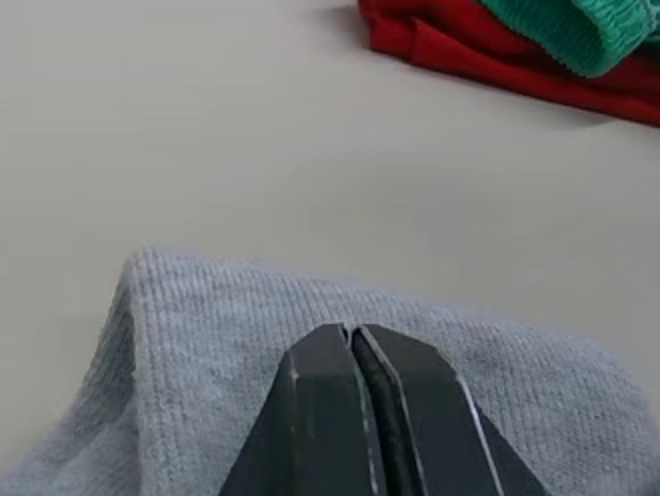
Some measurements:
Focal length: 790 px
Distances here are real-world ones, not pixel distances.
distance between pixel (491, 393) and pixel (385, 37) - 23cm
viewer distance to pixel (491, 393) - 11cm
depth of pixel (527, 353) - 12cm
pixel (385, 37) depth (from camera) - 32cm
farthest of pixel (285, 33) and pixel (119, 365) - Pixel (285, 33)
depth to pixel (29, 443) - 12cm
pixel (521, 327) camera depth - 12cm
